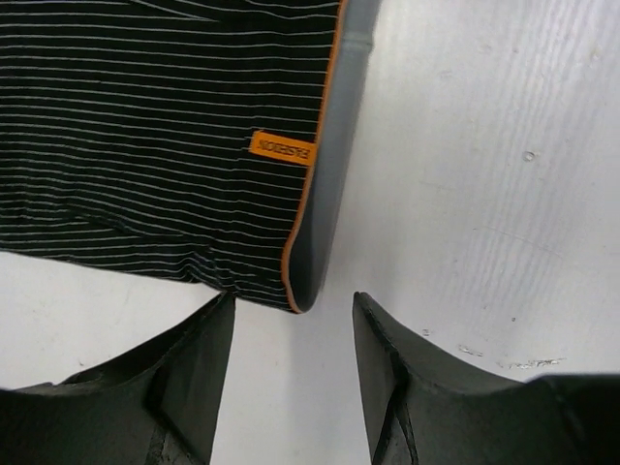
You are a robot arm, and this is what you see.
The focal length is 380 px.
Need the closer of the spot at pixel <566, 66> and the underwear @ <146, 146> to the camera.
the spot at pixel <566, 66>
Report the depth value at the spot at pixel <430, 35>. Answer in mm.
146mm
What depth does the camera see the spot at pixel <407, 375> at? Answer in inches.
2.9in
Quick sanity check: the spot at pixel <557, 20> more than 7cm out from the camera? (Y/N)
Y
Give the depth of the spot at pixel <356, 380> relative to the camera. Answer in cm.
20.3cm
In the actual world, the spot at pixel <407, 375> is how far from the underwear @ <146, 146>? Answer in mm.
171mm
